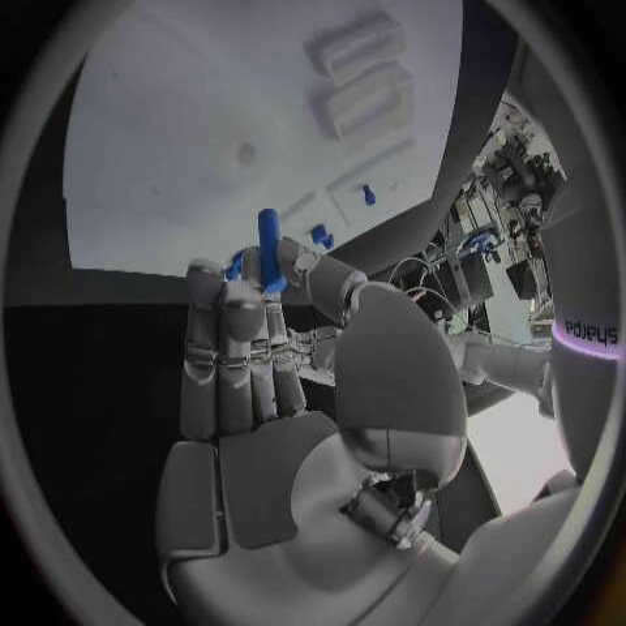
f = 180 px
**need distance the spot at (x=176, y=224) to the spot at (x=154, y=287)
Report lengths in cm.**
Around 15 centimeters, point to point.

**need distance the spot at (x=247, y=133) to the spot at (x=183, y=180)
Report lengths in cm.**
Around 6 centimeters, point to point.

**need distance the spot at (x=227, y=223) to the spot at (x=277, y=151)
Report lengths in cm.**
Around 9 centimeters, point to point.

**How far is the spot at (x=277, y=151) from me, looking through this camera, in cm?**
Close to 12 centimeters.

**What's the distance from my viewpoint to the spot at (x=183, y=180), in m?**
It's about 0.11 meters away.

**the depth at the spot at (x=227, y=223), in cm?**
I'd say 18 centimeters.

